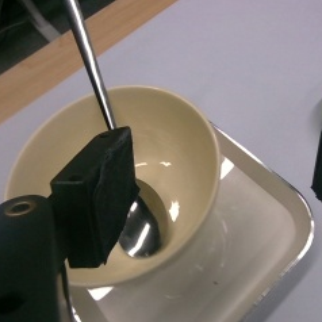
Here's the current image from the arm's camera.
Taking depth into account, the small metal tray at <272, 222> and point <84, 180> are 6.1 inches apart.
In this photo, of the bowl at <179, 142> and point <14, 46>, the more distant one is point <14, 46>.
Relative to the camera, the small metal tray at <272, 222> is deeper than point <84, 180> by 4.5 inches.
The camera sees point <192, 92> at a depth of 10.7 inches.
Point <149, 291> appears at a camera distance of 7.6 inches.
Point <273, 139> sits 8.9 inches from the camera.
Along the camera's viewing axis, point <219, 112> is 9.9 inches out.
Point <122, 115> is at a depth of 8.2 inches.
